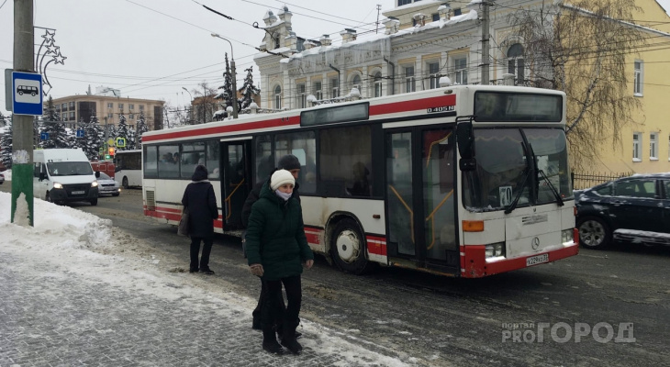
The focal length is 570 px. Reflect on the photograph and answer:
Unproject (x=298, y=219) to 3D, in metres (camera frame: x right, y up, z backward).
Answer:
(-0.35, -0.35, -5.42)

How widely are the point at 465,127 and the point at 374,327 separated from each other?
2742 millimetres

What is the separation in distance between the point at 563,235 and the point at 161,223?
11.3 metres

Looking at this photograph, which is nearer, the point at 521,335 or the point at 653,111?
the point at 521,335

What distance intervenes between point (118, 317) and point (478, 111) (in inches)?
203

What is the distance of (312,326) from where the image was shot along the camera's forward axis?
6.16 m

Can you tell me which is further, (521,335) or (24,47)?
(24,47)

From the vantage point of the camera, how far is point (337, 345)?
5465 millimetres

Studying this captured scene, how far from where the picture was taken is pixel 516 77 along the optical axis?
28297 mm

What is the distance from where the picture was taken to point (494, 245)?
7.46 metres

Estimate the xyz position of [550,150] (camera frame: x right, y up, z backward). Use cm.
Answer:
(317, 49, -832)

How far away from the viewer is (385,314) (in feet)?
22.9

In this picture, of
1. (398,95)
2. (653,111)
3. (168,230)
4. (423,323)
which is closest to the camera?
(423,323)

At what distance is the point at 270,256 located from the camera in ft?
17.2

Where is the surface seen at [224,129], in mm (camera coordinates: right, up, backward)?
(-2451, 1190, -12531)

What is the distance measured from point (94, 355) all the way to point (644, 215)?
10487mm

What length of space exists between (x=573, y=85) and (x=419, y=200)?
64.7 feet

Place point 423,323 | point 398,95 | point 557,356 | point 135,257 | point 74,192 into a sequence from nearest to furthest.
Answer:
1. point 557,356
2. point 423,323
3. point 398,95
4. point 135,257
5. point 74,192

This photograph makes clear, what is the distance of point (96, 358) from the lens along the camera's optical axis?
16.6 feet

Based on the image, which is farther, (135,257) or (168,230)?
(168,230)

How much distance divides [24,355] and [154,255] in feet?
20.6

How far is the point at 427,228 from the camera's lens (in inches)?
315

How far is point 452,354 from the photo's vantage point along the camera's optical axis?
5.47 m
